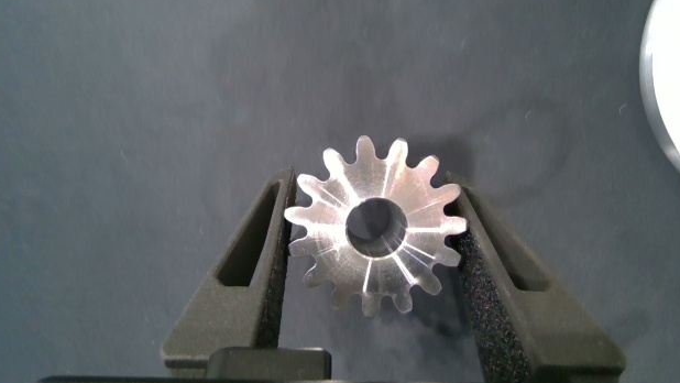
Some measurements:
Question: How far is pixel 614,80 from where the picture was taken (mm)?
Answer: I'd say 148 mm.

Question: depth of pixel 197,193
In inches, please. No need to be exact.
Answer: About 7 in.

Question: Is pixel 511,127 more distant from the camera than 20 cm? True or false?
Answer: false

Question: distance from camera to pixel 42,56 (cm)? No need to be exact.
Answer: About 18 cm.

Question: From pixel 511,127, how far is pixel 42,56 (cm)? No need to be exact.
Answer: Best guess: 23 cm.

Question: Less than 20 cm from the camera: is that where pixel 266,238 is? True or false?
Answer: true

